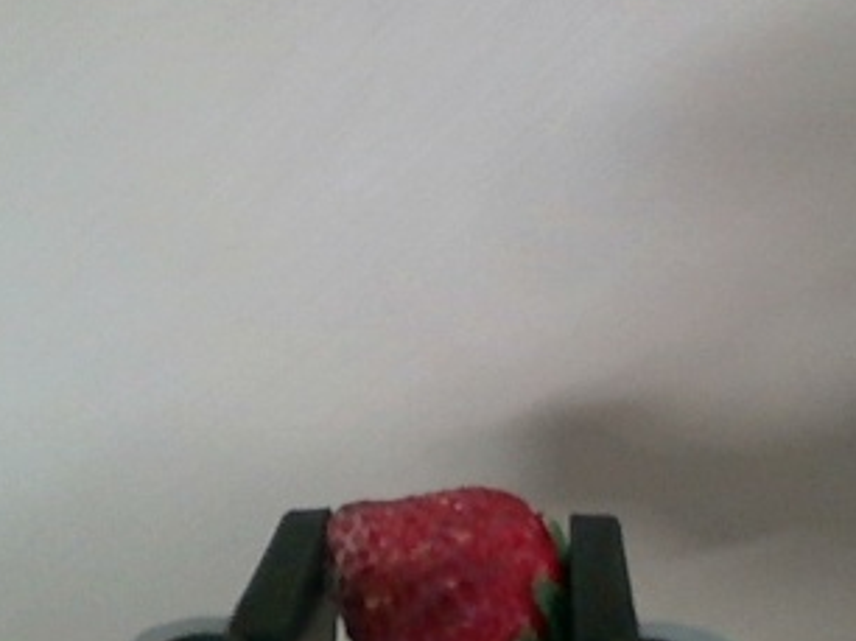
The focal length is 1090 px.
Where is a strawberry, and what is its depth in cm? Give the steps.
Pixel: (448, 603)
Endpoints: (342, 617), (569, 617)
Apparent span = 569 - 342 = 227 px
True span ≈ 2.8 cm
Depth = focal length · true span / apparent span = 1090 · 2.8 / 227 = 13.4 cm
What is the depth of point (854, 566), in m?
0.188
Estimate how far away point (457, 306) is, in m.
0.199
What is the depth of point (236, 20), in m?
0.202
